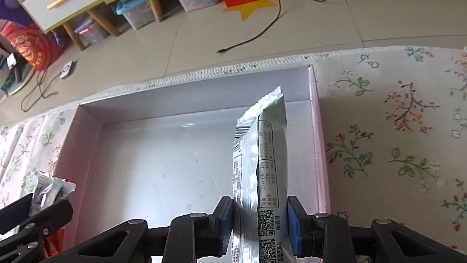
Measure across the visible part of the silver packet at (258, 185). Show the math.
True size: about 2.6 cm
Endpoints: (233, 187), (287, 183)
Size in the image = sqrt((287 - 233)^2 + (187 - 183)^2) = 54 px
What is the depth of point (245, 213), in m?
0.124
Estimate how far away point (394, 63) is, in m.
0.260
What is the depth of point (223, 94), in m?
0.257
